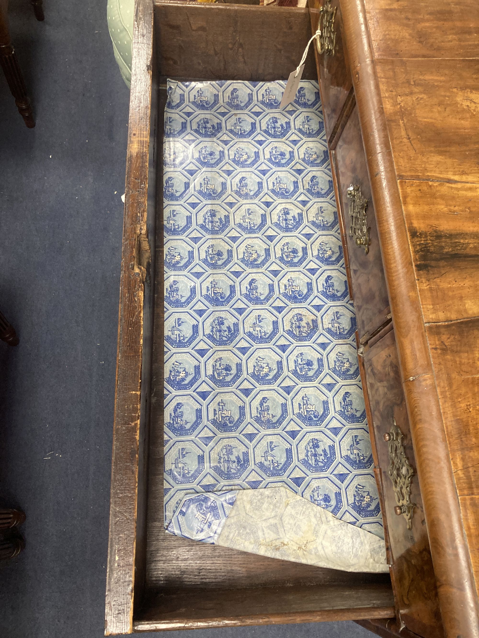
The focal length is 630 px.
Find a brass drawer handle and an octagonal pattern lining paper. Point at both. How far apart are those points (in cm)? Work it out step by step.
Brass drawer handle: pixel (399, 474), depth ≈ 77.1 cm
Octagonal pattern lining paper: pixel (256, 313), depth ≈ 98.7 cm
Offset across the image ≈ 26.2 cm
Depth offset = 98.7 - 77.1 = 21.6 cm
Distance = √(offset across the image² + depth offset²) = √(26.2² + 21.6²) = 34.0 cm
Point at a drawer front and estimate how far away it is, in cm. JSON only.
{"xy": [357, 254], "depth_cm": 92.3}
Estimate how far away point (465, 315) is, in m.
0.695
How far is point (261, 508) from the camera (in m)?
0.889
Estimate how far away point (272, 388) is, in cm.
95.0
